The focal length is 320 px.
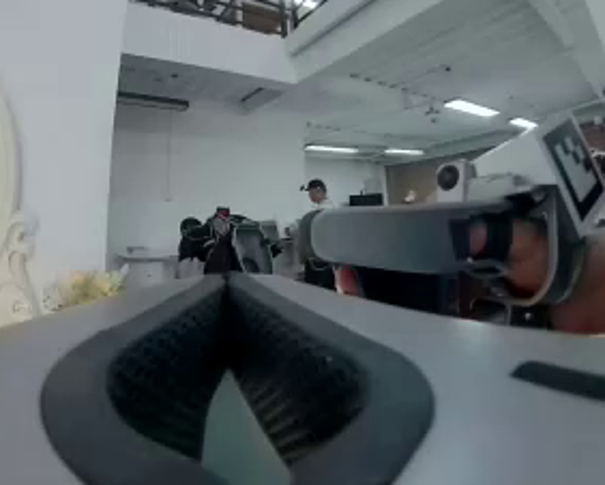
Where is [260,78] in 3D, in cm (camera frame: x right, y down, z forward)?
(-35.7, -153.2, 276.7)

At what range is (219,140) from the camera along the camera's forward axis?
3839mm

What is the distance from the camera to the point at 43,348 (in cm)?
6.5

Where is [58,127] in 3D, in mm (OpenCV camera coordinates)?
(-543, -226, 561)

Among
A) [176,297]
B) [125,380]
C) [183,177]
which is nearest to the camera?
[125,380]

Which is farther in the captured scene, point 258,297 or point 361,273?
point 361,273

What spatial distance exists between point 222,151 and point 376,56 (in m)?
2.19

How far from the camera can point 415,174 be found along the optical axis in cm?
573.1

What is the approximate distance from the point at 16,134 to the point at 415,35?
2.78m

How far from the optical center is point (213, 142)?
3.80m

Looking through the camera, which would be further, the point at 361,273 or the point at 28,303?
the point at 28,303

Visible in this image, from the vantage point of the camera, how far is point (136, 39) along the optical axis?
6.491ft

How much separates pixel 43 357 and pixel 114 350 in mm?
17

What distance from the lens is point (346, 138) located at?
5212 millimetres

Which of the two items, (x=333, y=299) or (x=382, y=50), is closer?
(x=333, y=299)

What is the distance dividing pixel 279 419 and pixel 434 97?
473.7 centimetres

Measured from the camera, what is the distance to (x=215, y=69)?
247.6cm

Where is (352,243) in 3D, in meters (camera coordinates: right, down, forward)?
(0.026, 0.001, 0.176)

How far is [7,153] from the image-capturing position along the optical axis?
471mm

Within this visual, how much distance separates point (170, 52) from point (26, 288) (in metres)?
2.39

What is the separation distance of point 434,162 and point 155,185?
4.58 metres

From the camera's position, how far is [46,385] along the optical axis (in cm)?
5.5

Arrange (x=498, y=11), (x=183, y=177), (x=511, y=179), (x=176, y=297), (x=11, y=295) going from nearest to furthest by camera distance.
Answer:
(x=176, y=297), (x=511, y=179), (x=11, y=295), (x=498, y=11), (x=183, y=177)
